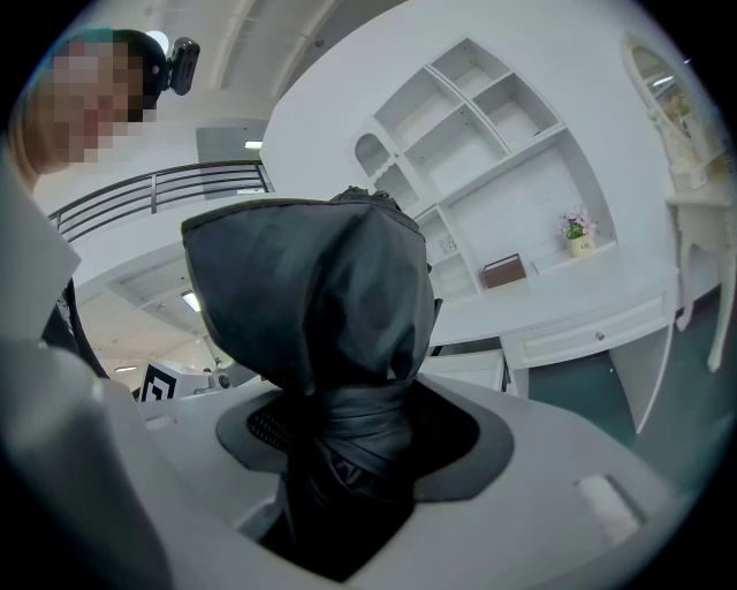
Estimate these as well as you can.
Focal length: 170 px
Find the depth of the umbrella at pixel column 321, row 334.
Roughly 73 mm from the viewpoint.
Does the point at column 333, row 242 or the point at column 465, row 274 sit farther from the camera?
The point at column 465, row 274 is more distant.
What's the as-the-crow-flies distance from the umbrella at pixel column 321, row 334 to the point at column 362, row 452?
Best guess: 68 mm.
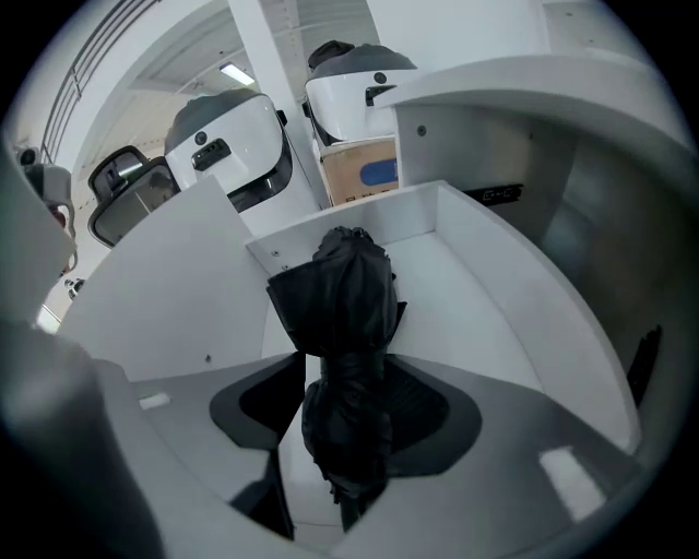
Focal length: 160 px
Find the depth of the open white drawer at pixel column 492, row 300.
Roughly 153 mm from the viewpoint.
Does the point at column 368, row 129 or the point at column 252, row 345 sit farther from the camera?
The point at column 368, row 129 is more distant.
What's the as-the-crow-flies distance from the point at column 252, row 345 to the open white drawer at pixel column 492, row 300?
Best guess: 299 mm.
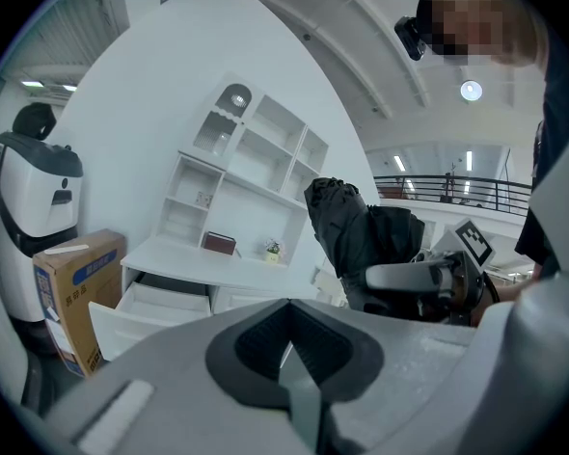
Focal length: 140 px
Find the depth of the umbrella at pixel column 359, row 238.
Roughly 144 mm from the viewpoint.
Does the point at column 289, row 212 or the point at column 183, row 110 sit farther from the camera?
The point at column 289, row 212 is more distant.
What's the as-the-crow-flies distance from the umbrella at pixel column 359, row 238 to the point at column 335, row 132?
Best guess: 1811 mm.
